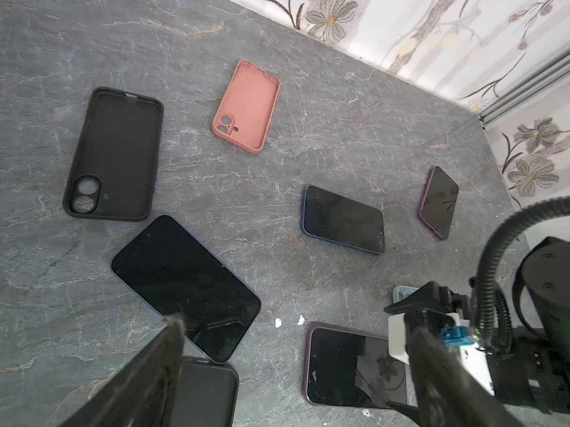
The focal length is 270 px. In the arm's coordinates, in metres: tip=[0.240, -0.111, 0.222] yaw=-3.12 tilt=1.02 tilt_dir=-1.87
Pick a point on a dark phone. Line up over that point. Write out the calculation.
Dark phone: at (186, 285)
Going straight down, the gripper lands at: (194, 338)
Error right in the picture ~ -0.015 m
Error up in the picture ~ 0.044 m
Picture right, in the arm's axes = (cos(yaw), sin(yaw)) = (cos(-3.12), sin(-3.12)) = (-1.000, -0.022)
Picture up, in the arm's axes = (-sin(yaw), cos(yaw)) = (0.022, -1.000)
Move = error right * picture right + error up * picture up = -0.015 * (-1.000, -0.022) + 0.044 * (0.022, -1.000) = (0.016, -0.044) m
New position = tip + move = (0.240, -0.111) + (0.016, -0.044) = (0.256, -0.155) m
Distance to move = sqrt(0.016**2 + (-0.044)**2) = 0.047 m
Already lined up (within 0.02 m)? 0.047 >= 0.02, so no
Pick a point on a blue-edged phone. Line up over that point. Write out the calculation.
Blue-edged phone: at (343, 219)
Going straight down, the gripper lands at: (194, 338)
Error right in the picture ~ 0.188 m
Error up in the picture ~ 0.143 m
Picture right, in the arm's axes = (cos(yaw), sin(yaw)) = (cos(-3.12), sin(-3.12)) = (-1.000, -0.022)
Picture up, in the arm's axes = (-sin(yaw), cos(yaw)) = (0.022, -1.000)
Move = error right * picture right + error up * picture up = 0.188 * (-1.000, -0.022) + 0.143 * (0.022, -1.000) = (-0.185, -0.147) m
New position = tip + move = (0.240, -0.111) + (-0.185, -0.147) = (0.055, -0.258) m
Distance to move = sqrt((-0.185)**2 + (-0.147)**2) = 0.236 m
Already lined up (within 0.02 m)? 0.236 >= 0.02, so no
